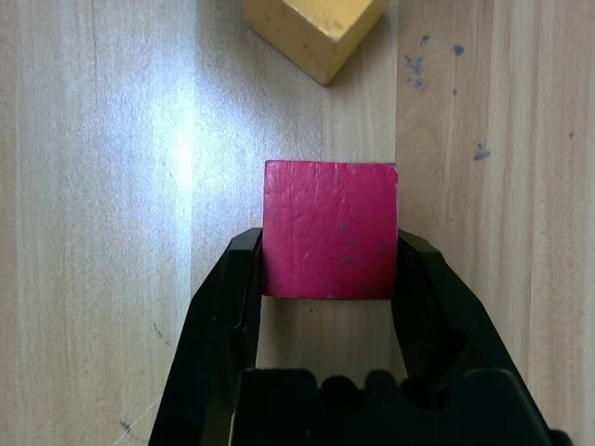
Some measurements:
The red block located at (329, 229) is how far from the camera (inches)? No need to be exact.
~4 inches
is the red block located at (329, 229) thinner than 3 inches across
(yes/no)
yes
